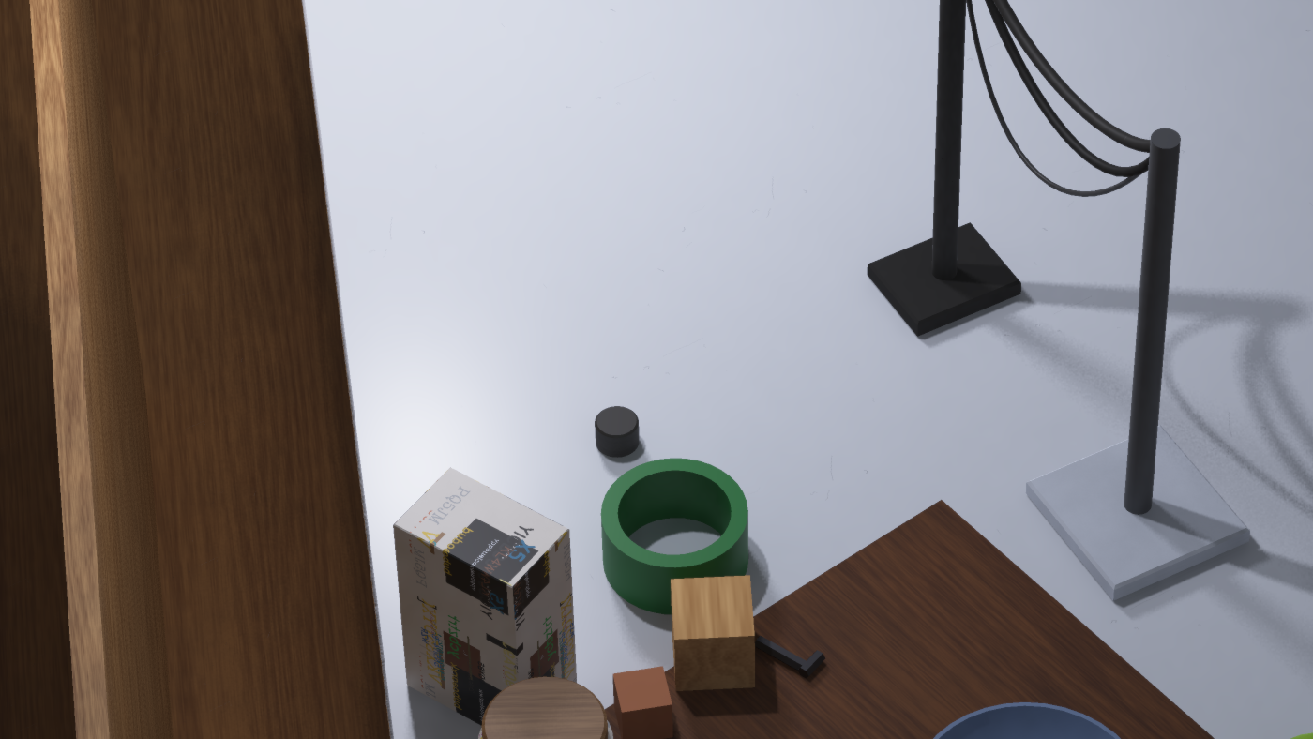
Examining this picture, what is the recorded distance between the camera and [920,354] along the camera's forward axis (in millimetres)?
3462

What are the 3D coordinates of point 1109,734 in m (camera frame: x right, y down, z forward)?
(0.291, 0.235, 3.179)

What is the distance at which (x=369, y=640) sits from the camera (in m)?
4.362

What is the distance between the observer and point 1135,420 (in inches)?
128.78

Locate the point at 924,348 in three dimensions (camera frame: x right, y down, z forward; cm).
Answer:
(18.8, -1.5, 346.6)

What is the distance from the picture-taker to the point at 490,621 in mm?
3148

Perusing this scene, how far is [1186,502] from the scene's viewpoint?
3.341m

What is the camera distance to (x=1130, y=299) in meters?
3.495

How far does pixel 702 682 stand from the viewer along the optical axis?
3249 mm

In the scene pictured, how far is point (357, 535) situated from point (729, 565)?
3.945ft

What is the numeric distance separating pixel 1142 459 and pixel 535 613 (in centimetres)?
43.6

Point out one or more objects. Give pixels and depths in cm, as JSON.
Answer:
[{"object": "box", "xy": [481, 595], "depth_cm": 313.5}, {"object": "hex key", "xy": [791, 657], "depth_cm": 326.2}]

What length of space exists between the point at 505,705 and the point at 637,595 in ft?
0.711

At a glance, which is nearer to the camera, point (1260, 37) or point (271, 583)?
point (1260, 37)

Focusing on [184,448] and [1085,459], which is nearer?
[1085,459]

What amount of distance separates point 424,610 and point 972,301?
0.513 metres

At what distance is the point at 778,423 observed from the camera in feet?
11.218

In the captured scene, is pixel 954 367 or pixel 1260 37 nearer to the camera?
pixel 954 367
